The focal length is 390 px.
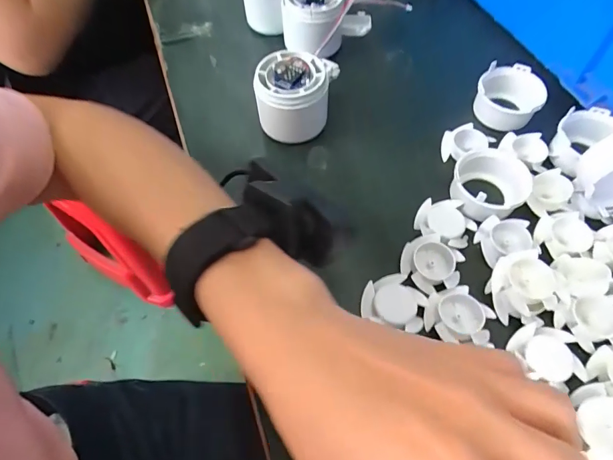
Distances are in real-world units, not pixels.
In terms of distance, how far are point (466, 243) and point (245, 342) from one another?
7.73 inches

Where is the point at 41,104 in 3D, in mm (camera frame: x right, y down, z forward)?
(-151, -71, 223)

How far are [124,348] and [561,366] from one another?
0.998 m

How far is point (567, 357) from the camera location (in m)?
0.236

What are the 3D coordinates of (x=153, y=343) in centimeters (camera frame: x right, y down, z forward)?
(-38.4, 28.5, 98.4)

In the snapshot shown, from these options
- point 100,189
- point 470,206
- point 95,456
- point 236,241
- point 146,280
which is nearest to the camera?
point 236,241

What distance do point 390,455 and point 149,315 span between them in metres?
0.988

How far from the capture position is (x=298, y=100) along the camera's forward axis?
29.8 centimetres

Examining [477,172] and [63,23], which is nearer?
[477,172]

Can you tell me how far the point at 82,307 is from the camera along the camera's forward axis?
1.029 metres

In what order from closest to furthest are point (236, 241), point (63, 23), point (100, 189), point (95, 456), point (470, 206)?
point (236, 241) → point (100, 189) → point (470, 206) → point (95, 456) → point (63, 23)

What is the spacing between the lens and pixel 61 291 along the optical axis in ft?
3.356

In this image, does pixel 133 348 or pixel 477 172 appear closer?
pixel 477 172

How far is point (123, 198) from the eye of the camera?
0.702ft

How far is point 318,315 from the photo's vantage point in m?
0.164

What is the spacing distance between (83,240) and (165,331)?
0.296 metres

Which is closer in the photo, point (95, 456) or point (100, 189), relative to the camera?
point (100, 189)

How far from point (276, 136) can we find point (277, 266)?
177 millimetres

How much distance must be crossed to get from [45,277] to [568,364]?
44.61 inches

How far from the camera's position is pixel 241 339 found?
0.523 feet

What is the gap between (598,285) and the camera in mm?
250

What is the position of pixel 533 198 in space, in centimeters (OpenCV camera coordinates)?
(17.3, -2.4, 29.8)

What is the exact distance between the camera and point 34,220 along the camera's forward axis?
987 millimetres
